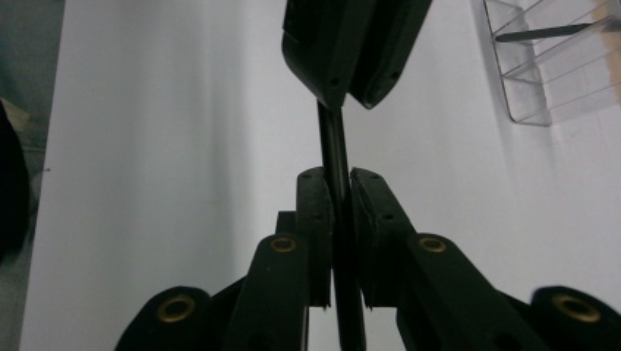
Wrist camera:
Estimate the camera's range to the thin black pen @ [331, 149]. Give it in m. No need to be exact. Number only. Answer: 0.09
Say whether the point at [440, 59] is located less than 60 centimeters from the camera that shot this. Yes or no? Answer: Yes
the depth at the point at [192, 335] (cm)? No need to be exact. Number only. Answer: 5
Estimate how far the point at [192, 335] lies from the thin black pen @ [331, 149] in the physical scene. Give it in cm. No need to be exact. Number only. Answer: 6
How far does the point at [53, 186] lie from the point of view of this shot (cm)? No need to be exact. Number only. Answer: 14
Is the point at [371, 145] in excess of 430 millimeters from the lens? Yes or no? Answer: No
